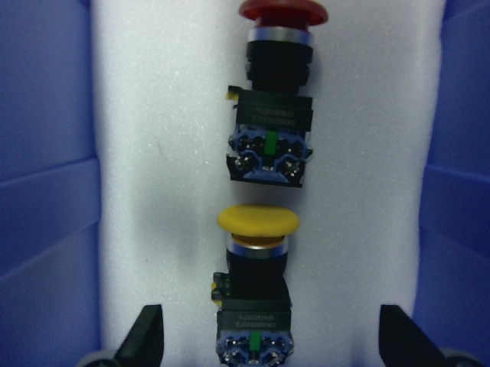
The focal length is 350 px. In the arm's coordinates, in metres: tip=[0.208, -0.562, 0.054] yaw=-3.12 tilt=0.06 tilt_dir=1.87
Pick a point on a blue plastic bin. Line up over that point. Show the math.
Blue plastic bin: pixel (50, 177)
Where the gripper would land: (273, 307)
Offset right in the picture ≈ -0.097 m
Offset up in the picture ≈ 0.062 m
Picture right, in the arm's axes = (cos(yaw), sin(yaw)) = (cos(-3.12), sin(-3.12)) = (-1.000, -0.022)
Picture up, in the arm's axes = (-sin(yaw), cos(yaw)) = (0.022, -1.000)
Move = offset right × picture right + offset up × picture up = -0.097 × (-1.000, -0.022) + 0.062 × (0.022, -1.000) = (0.098, -0.060) m
New position = tip + move = (0.208, -0.562) + (0.098, -0.060) = (0.306, -0.622) m
Length of the move = √(0.098² + (-0.060)²) = 0.115 m
Already lined up (within 0.02 m)? 0.115 ≥ 0.02, so no
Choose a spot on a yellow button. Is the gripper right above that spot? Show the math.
Yellow button: pixel (246, 219)
Where the gripper would land: (273, 307)
Offset right in the picture ≈ -0.013 m
Offset up in the picture ≈ 0.040 m
Picture right, in the arm's axes = (cos(yaw), sin(yaw)) = (cos(-3.12), sin(-3.12)) = (-1.000, -0.022)
Picture up, in the arm's axes = (-sin(yaw), cos(yaw)) = (0.022, -1.000)
Move = offset right × picture right + offset up × picture up = -0.013 × (-1.000, -0.022) + 0.040 × (0.022, -1.000) = (0.014, -0.040) m
New position = tip + move = (0.208, -0.562) + (0.014, -0.040) = (0.222, -0.602) m
Length of the move = √(0.014² + (-0.040)²) = 0.042 m
Lined up (within 0.02 m)? 0.042 ≥ 0.02, so no
